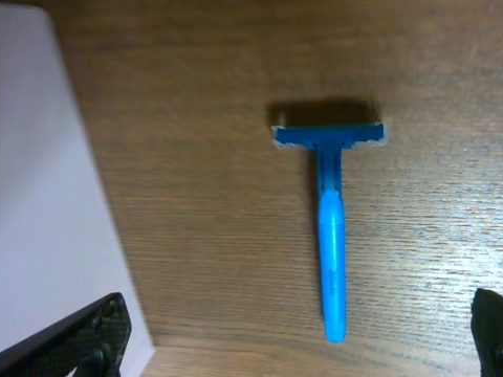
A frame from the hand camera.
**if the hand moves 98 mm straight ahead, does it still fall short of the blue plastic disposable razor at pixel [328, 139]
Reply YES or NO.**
NO

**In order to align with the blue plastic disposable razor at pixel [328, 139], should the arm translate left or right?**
Right

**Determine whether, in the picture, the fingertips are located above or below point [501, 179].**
Below

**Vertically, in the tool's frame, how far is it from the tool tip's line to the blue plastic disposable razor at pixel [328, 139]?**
34 mm up

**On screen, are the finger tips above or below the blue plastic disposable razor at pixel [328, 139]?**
Below

